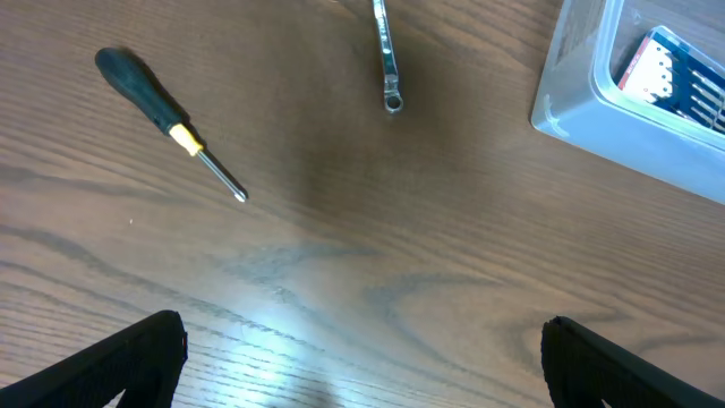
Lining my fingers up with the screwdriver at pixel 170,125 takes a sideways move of 14 centimetres to the left.
